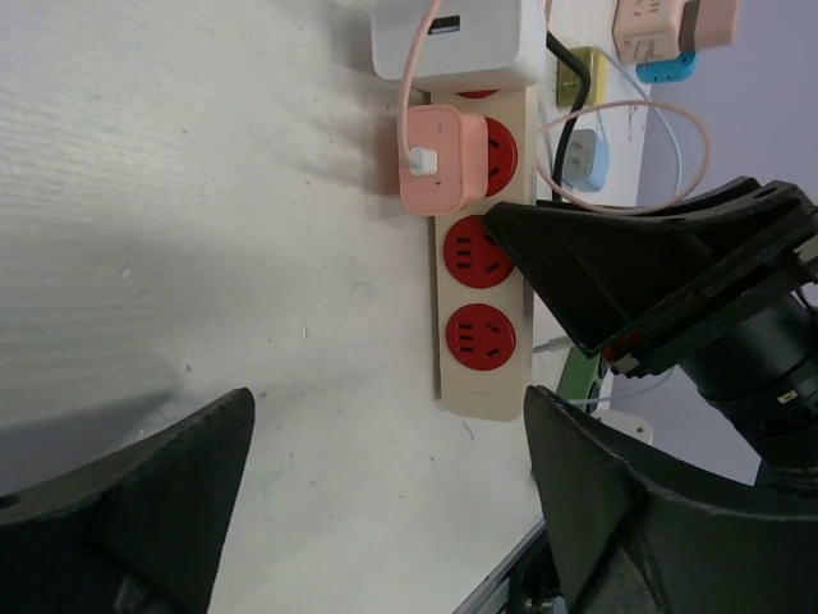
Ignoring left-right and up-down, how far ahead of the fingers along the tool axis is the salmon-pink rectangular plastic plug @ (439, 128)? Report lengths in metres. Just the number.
0.096

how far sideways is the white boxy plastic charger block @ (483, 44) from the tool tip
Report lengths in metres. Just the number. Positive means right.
+0.031

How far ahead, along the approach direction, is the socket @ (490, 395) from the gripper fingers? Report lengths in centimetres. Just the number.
6.2

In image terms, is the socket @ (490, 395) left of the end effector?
No

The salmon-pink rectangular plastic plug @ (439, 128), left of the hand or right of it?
right

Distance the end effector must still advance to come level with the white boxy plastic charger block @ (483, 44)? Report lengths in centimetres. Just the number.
9.8

